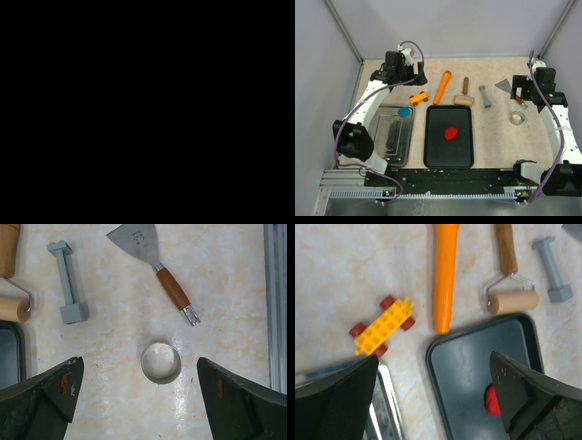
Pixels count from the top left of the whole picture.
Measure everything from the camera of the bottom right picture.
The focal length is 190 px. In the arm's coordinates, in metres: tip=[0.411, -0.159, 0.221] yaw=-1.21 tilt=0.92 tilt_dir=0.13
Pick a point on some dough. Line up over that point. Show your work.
Dough: pixel (489, 401)
Spot straight below the gripper: (403, 344)
Error right in the image ≈ 0.175 m
Error up in the image ≈ -0.115 m
Image right, in the arm's axes = (cos(yaw), sin(yaw)) = (cos(-1.21), sin(-1.21)) = (0.353, -0.936)
Image up, in the arm's axes = (-sin(yaw), cos(yaw)) = (0.936, 0.353)
Move = error right × image right + error up × image up = 0.175 × (0.353, -0.936) + (-0.115) × (0.936, 0.353) = (-0.046, -0.204) m
Target = tip + move = (0.411, -0.159) + (-0.046, -0.204) = (0.365, -0.363) m
Length of the move = √((-0.046)² + (-0.204)²) = 0.209 m
Lined up to begin with (within 0.02 m)? 0.209 ≥ 0.02, so no
